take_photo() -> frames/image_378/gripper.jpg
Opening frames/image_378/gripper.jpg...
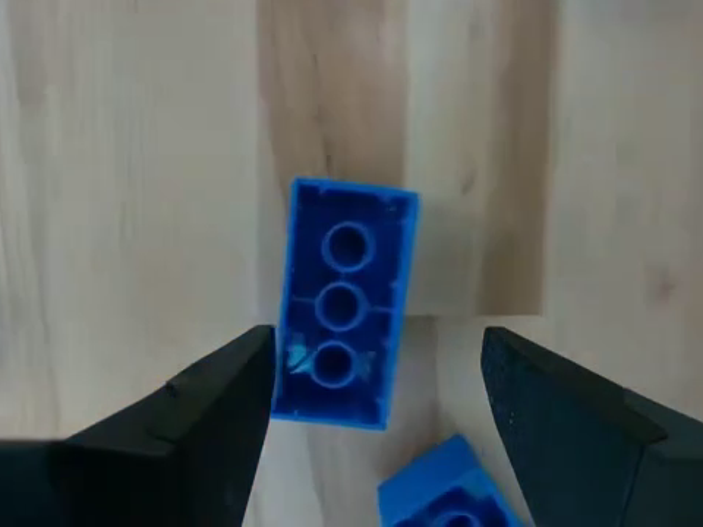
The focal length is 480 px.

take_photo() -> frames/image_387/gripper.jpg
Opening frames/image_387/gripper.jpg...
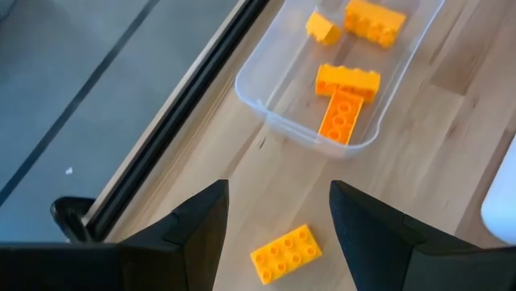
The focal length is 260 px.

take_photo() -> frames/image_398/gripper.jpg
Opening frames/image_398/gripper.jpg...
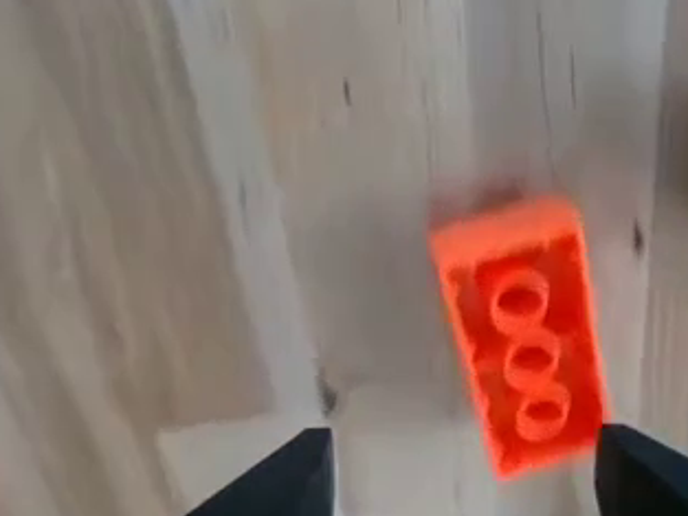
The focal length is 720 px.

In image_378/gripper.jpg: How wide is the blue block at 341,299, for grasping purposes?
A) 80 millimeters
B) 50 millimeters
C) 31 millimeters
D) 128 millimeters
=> C)
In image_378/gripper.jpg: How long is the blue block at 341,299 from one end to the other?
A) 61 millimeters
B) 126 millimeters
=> A)
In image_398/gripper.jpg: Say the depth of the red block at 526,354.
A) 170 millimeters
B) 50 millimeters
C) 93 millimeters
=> A)
